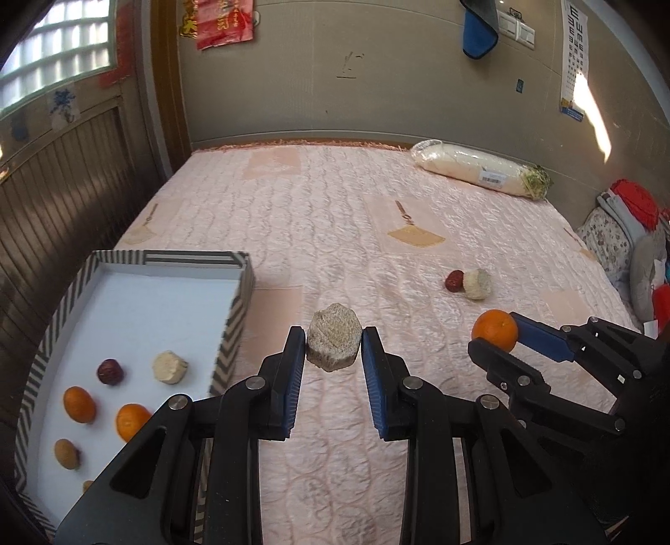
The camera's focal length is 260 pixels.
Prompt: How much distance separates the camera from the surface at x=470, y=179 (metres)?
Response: Depth: 0.416 m.

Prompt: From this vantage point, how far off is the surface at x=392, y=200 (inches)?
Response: Roughly 14.4 in from the viewpoint.

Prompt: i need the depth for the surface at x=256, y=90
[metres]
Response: Somewhere near 0.540 m.

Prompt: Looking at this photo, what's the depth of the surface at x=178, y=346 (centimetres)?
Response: About 18.8 cm.

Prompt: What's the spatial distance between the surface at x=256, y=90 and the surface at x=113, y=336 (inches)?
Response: That's roughly 25.8 in.

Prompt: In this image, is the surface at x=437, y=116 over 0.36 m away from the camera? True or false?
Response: true

